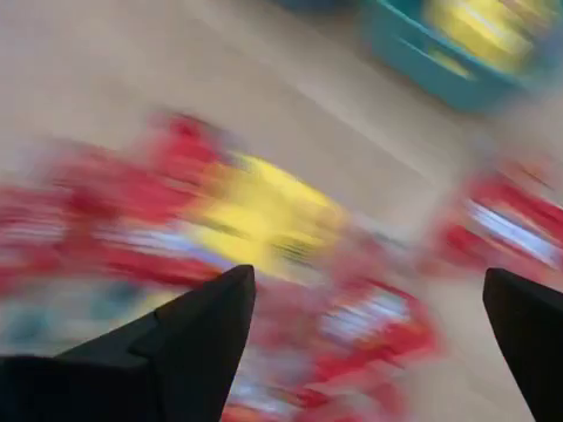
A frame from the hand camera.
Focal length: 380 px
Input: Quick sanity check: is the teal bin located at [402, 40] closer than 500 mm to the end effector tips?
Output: Yep.
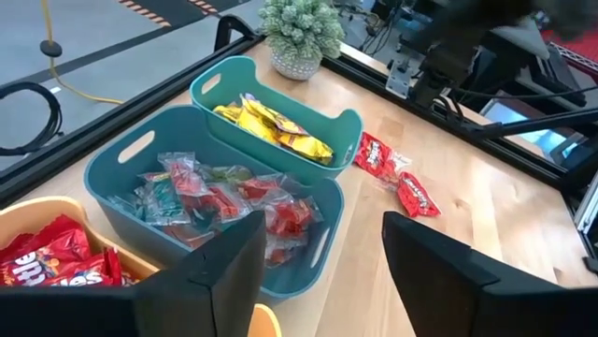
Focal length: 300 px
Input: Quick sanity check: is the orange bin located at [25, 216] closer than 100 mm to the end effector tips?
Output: Nope.
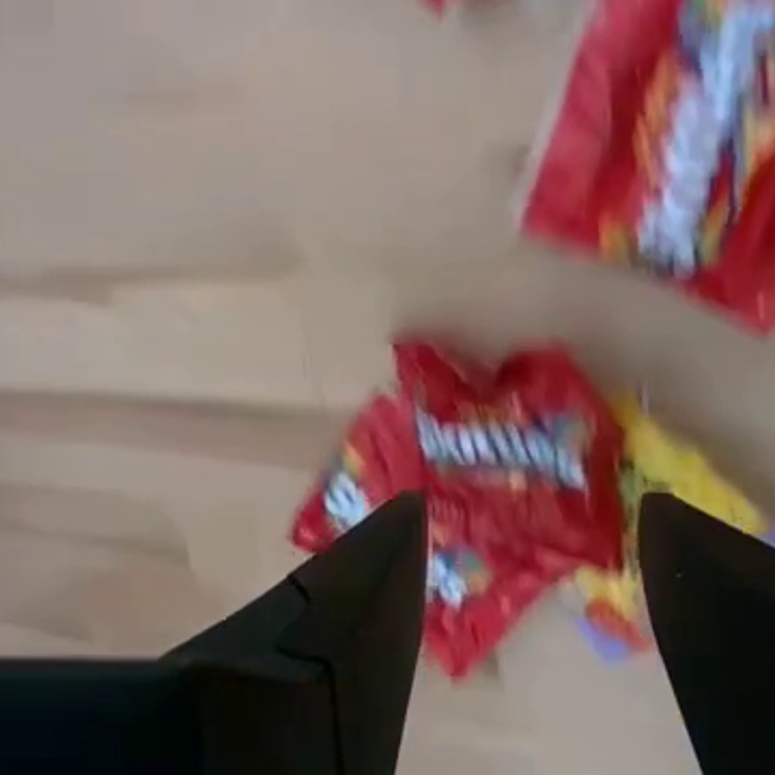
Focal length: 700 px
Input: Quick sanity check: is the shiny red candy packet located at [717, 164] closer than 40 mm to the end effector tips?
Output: Nope.
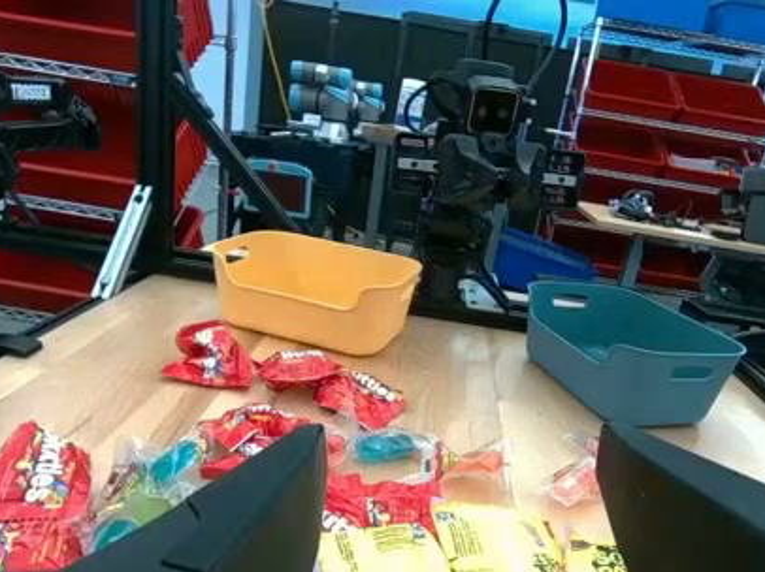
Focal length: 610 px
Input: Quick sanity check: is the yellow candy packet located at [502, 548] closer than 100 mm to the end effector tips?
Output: Nope.
